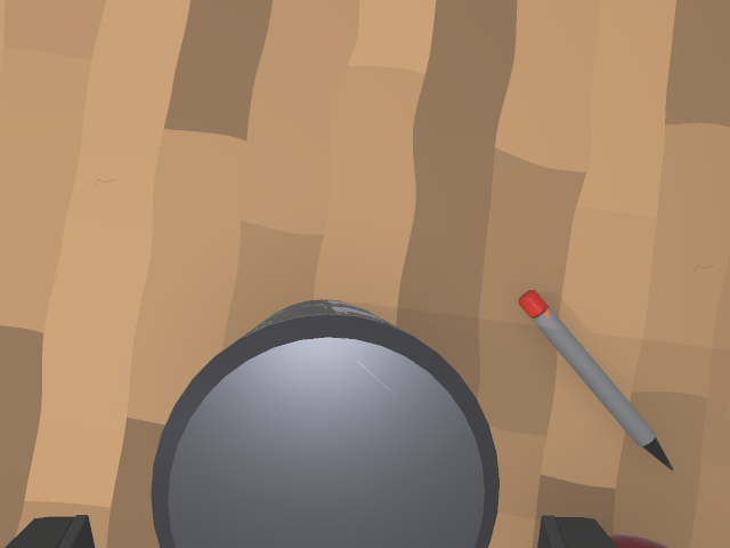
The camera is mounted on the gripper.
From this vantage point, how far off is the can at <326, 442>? Seen from the camera, the can at <326, 442> lies at a depth of 11.9 cm.
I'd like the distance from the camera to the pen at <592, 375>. The depth of the pen at <592, 375> is 24.0 cm.
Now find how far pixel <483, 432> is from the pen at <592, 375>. The estimated distance from pixel <483, 432> to the pen at <592, 375> is 13.2 cm.
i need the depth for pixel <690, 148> Pixel <690, 148> sits 25.2 cm from the camera.
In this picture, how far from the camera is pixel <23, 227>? From the viewpoint of this photo, pixel <23, 227> is 23.3 cm away.
